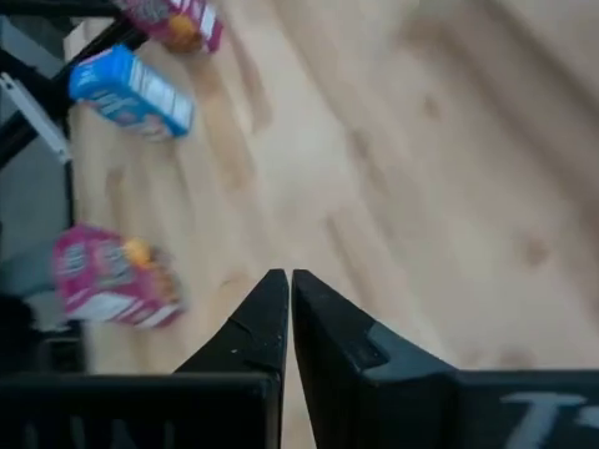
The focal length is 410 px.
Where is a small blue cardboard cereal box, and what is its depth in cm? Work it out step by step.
Location: (116, 85)
Endpoints: (80, 62), (190, 123)
Apparent size = sqrt((190 - 80)**2 + (123 - 62)**2) = 126 px
Actual size ~ 13.4 cm
Depth = focal length * actual size / apparent size = 410 * 13.4 / 126 = 43.6 cm
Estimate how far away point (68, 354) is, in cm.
44.8
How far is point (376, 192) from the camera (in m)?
0.35
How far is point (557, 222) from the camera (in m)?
0.27
